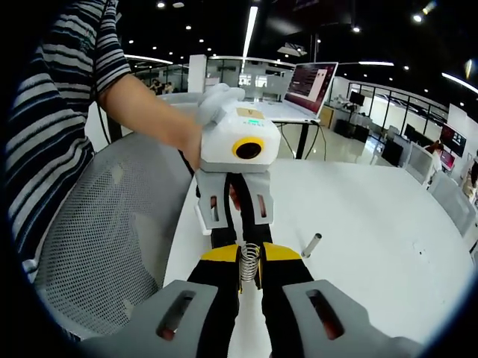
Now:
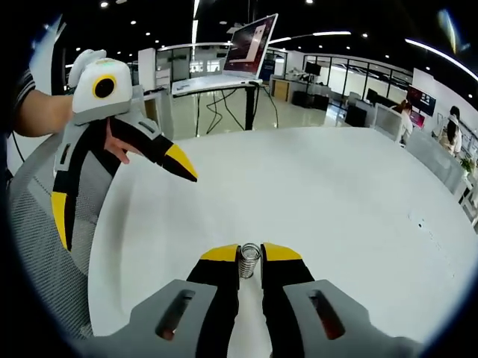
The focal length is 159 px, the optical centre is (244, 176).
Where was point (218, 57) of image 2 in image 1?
[267, 73]
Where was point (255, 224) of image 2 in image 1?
[310, 230]
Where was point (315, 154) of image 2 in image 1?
[352, 189]
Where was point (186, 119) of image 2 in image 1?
hidden
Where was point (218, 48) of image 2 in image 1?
[267, 65]
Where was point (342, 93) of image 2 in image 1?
[382, 126]
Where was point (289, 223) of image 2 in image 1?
[330, 233]
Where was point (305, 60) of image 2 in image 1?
[350, 87]
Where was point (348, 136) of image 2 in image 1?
[382, 176]
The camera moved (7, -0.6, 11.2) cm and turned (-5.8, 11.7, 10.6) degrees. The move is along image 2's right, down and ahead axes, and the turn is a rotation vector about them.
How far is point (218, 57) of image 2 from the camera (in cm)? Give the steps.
Same point in image 1: (267, 73)
Lens distortion: too large to triangulate
Depth by eye ≈ 415.2 cm
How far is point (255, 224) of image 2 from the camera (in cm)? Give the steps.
Same point in image 1: (310, 230)
Lens distortion: too large to triangulate
Depth by eye ≈ 20.3 cm
